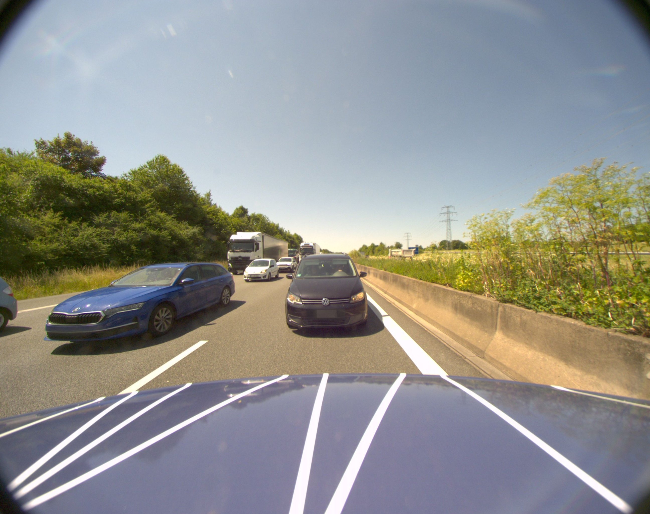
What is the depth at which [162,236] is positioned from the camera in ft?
73.0

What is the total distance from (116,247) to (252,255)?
34.6ft

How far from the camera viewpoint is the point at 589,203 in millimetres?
2579

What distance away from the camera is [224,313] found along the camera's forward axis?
700cm

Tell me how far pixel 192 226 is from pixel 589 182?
33.2 metres

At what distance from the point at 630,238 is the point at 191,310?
7152 millimetres

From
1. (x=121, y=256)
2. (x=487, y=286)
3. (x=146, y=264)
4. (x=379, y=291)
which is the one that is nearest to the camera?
(x=487, y=286)

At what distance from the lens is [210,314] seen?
7.00 m

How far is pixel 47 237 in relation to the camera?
14.4m

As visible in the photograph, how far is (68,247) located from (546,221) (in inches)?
930

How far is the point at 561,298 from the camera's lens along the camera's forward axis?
2678 millimetres

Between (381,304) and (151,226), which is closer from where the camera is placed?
(381,304)

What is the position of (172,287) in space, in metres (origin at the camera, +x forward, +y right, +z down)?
(5.15, -3.47, 0.63)

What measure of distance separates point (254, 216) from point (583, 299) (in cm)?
7670

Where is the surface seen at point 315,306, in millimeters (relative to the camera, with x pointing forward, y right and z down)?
(4214, -202, 860)

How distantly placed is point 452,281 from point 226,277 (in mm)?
6704

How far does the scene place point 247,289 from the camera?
1210cm

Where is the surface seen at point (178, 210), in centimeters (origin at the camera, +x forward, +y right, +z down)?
(3001, -1944, -646)

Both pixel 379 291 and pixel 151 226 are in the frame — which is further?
pixel 151 226

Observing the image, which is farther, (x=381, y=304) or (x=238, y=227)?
(x=238, y=227)

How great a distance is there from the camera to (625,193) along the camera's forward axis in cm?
231

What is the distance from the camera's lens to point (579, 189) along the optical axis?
2.66 metres

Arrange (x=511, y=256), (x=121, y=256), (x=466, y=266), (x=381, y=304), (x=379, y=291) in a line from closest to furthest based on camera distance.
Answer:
(x=511, y=256)
(x=466, y=266)
(x=381, y=304)
(x=379, y=291)
(x=121, y=256)
